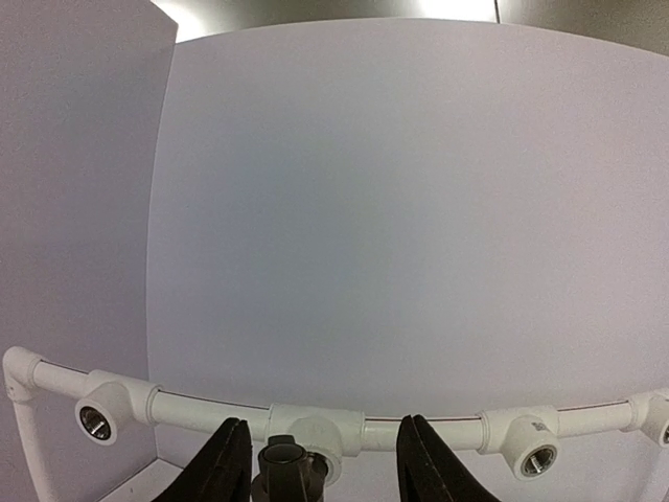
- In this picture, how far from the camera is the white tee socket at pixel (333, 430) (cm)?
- 20.8 centimetres.
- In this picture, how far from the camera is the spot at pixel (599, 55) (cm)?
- 45.0 centimetres.
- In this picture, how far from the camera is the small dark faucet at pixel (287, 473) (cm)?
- 10.5 centimetres.
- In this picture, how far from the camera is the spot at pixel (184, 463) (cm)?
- 65.4 centimetres.
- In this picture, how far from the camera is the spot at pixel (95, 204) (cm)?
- 52.3 centimetres.
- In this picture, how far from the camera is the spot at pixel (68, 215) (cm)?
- 46.7 centimetres.
